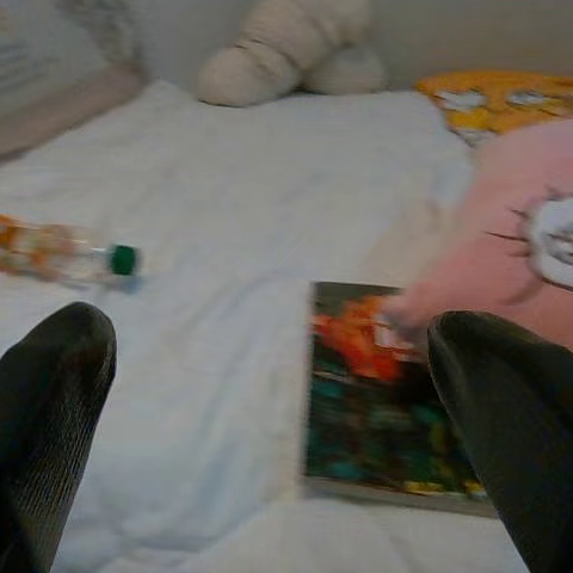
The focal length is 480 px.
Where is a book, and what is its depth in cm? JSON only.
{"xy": [383, 442], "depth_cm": 30.9}
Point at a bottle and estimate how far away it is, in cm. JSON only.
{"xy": [62, 253], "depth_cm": 50.2}
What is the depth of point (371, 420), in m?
0.32
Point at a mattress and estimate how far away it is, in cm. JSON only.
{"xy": [253, 203], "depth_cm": 64.1}
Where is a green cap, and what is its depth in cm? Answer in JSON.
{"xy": [123, 257], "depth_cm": 46.7}
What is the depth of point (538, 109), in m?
0.94
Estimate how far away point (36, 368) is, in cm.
7.1
